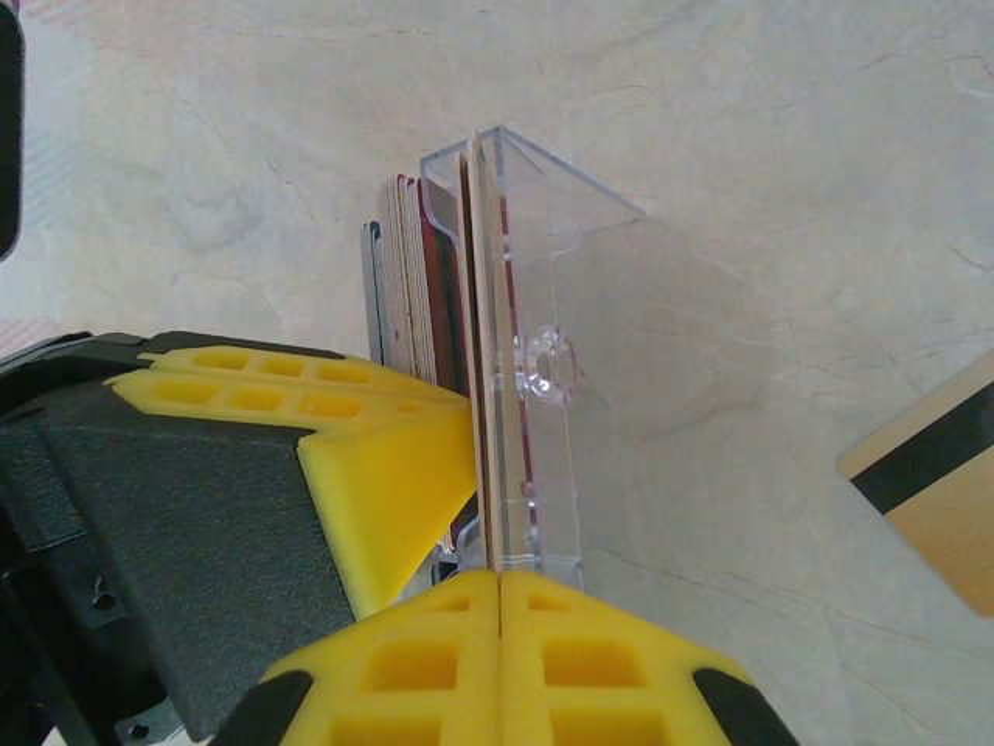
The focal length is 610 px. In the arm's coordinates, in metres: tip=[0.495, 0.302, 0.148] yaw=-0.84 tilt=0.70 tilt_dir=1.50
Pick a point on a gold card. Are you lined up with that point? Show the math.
Gold card: at (485, 358)
Spot straight below the gripper: (694, 484)
Offset right in the image ~ -0.003 m
Offset up in the image ~ 0.038 m
Image right, in the arm's axes = (cos(yaw), sin(yaw)) = (cos(-0.84), sin(-0.84)) = (0.667, -0.745)
Image up, in the arm's axes = (-sin(yaw), cos(yaw)) = (0.745, 0.667)
Move = offset right * image right + offset up * image up = -0.003 * (0.667, -0.745) + 0.038 * (0.745, 0.667) = (0.026, 0.028) m
Target = tip + move = (0.495, 0.302) + (0.026, 0.028) = (0.521, 0.330) m
Length of the move = sqrt(0.026**2 + 0.028**2) = 0.038 m
Lined up (within 0.02 m)? 0.038 >= 0.02, so no
